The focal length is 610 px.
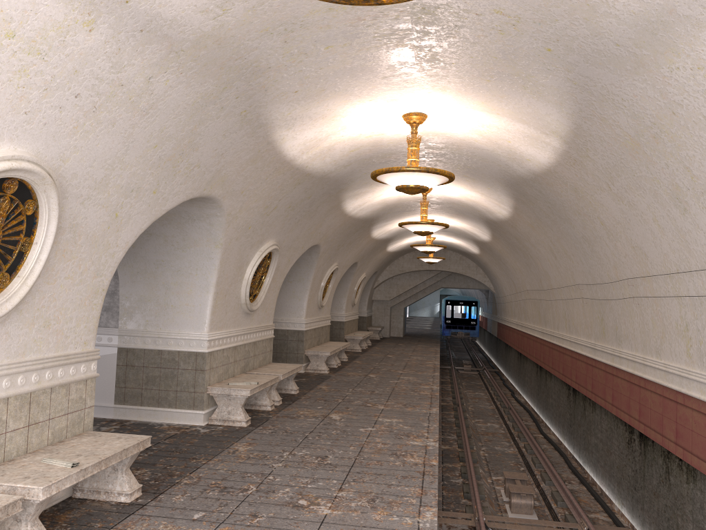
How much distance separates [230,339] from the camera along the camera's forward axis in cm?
917

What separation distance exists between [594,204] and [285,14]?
460cm

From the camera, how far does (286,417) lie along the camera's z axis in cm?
897

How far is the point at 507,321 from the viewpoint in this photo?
2249cm

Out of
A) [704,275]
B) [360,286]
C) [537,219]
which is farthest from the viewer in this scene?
[360,286]

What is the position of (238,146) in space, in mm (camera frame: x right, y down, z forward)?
(-1194, -1237, 6398)

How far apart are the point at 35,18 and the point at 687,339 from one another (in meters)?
6.15

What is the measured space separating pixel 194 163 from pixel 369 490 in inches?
140

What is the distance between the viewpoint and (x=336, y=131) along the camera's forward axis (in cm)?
749

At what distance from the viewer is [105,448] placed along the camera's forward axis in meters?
4.91

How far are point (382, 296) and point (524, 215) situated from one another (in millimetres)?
16671

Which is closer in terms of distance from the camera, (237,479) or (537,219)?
(237,479)

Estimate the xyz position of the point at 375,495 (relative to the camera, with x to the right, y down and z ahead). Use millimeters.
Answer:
(206, 2109, 5609)

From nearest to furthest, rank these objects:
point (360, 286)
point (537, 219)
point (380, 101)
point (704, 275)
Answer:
point (704, 275) < point (380, 101) < point (537, 219) < point (360, 286)

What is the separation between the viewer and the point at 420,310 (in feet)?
209

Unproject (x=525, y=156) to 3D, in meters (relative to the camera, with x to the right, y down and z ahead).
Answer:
(2.19, -1.38, 7.79)

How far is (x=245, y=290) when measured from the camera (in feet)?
30.8

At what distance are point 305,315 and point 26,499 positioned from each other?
33.9 ft

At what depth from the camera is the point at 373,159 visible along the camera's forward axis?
9.28 meters

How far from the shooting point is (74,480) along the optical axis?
427 cm

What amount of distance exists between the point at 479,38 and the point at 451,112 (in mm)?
2084

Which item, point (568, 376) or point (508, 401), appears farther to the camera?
point (508, 401)

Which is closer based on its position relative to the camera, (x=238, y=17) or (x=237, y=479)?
(x=238, y=17)
